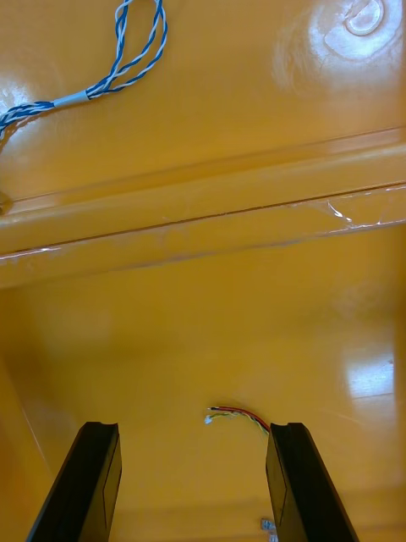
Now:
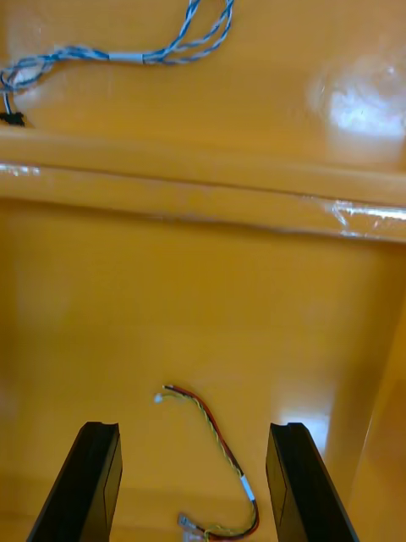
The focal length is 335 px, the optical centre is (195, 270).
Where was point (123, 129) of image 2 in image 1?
[92, 173]
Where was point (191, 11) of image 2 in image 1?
[121, 27]
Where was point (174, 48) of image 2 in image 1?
[116, 74]
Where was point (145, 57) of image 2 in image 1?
[89, 92]
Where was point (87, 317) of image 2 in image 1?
[116, 361]
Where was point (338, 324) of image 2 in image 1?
[375, 305]
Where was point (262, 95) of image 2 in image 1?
[224, 90]
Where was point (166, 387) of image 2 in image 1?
[212, 409]
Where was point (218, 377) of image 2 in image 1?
[262, 386]
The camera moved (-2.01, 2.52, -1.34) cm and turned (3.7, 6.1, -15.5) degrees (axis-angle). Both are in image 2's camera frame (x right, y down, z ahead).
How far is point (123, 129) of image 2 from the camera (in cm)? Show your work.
Same point in image 1: (92, 173)
Lens distortion: small
Without the rotation = (92, 173) rotated by (-3.7, -6.1, 15.5) degrees = (82, 164)
Disparity in x = 82 - 123 = -41 px
Pixels from centre = 82 - 195 = -113 px
Depth = (focal length · move right - pixels from centre · move ahead) / disparity = (335 · (-2.01) - (-113) · (-1.34)) / (-41) = (-673.35 - 151.42) / (-41) = -824.77 / (-41) = 20.1 cm
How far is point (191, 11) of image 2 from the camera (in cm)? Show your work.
Same point in image 1: (121, 27)
Lens distortion: too large to triangulate
Estimated depth ≈ 18.6 cm
